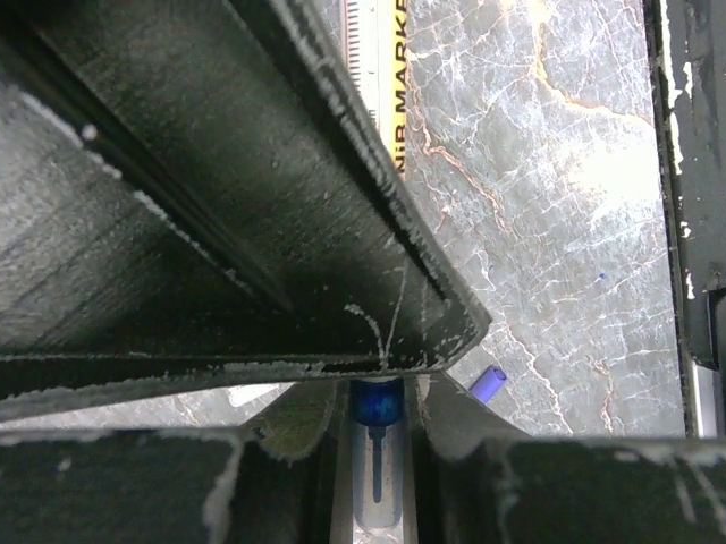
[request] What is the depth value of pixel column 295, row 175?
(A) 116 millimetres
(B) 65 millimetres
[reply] (B)
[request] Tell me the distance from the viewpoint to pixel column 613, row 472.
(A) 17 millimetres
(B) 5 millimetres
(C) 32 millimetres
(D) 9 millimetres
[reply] (C)
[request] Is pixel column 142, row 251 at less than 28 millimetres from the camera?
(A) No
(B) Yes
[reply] (A)
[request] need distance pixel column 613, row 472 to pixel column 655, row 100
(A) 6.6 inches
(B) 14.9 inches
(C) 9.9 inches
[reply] (C)
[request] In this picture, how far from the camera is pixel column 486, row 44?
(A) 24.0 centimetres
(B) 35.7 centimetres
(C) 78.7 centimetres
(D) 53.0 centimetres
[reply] (A)
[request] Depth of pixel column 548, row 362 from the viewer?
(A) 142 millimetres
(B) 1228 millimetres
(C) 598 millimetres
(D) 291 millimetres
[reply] (D)
